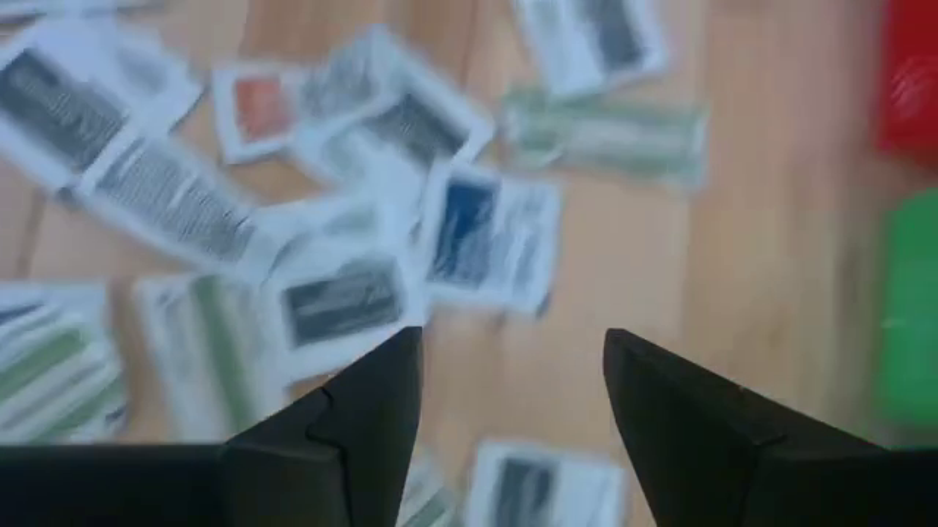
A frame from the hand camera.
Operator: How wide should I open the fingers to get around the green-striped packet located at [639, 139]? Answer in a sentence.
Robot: That'd be about 1.1 inches.
